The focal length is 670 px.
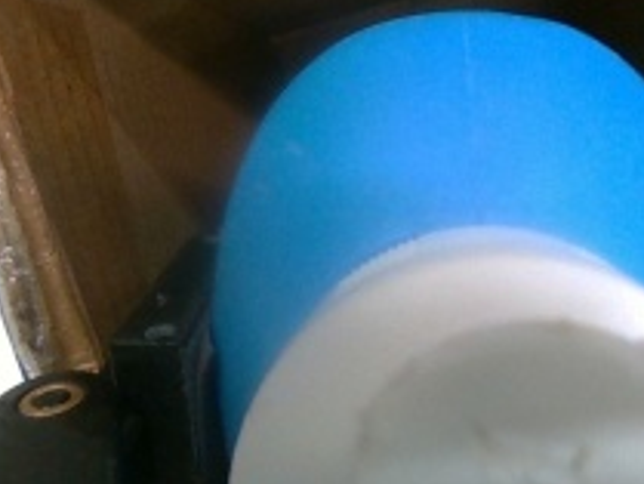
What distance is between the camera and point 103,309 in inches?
3.07

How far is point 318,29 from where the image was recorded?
222 mm

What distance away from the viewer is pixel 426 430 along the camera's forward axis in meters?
0.05

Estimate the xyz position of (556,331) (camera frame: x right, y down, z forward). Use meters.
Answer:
(0.018, 0.007, 0.051)

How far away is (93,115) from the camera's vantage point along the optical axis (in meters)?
0.10

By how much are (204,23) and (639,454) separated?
13.0cm

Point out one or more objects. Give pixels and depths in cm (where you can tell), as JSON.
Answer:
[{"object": "white cap", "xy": [509, 423], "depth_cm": 5.2}, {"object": "blue bottle", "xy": [469, 186]}]

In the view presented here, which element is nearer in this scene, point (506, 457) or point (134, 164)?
point (506, 457)

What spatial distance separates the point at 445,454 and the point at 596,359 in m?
0.01

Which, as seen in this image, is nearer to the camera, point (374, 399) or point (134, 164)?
point (374, 399)

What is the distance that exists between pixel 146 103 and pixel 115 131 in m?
0.01

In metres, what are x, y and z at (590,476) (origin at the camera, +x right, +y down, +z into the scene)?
(0.021, 0.018, 0.051)

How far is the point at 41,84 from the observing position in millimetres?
83

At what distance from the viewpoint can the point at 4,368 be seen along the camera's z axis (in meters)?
0.28

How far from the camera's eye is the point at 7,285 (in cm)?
7.6

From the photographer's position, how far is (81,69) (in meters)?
0.09
